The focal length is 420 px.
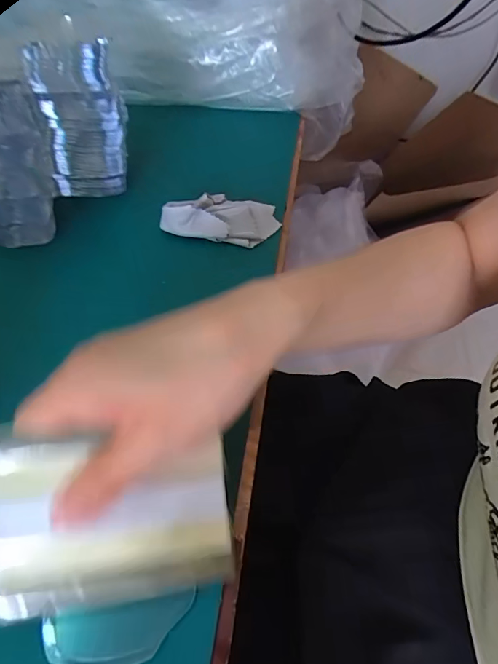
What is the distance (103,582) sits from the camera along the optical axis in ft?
0.599

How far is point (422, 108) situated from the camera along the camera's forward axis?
1.109m

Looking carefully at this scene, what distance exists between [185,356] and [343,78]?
489 millimetres

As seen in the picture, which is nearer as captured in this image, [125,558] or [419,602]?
[125,558]

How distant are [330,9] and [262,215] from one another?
29.6 centimetres

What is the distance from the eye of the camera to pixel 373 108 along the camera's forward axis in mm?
1001

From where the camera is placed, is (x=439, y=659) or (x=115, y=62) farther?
(x=115, y=62)

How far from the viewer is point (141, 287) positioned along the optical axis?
424 millimetres

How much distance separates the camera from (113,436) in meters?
0.176

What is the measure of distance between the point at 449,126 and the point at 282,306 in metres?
1.074

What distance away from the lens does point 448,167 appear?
1.129 m

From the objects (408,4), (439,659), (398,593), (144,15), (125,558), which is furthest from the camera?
(408,4)

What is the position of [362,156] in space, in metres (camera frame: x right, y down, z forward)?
(0.315, -0.484, 1.159)

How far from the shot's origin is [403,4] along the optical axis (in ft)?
3.024

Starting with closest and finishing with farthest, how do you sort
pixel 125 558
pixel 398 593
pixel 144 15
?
1. pixel 125 558
2. pixel 398 593
3. pixel 144 15

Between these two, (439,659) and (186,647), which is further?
(439,659)

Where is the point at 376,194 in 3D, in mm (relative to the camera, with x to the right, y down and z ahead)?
(293, -318, 967)

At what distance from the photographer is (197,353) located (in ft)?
0.562

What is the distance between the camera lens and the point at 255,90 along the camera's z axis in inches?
18.65

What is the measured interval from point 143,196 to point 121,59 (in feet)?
0.611

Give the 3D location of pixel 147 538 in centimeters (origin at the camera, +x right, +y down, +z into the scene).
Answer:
(-4.5, 9.2, 18.7)

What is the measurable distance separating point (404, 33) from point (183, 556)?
119.3 centimetres

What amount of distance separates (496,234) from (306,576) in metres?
0.265
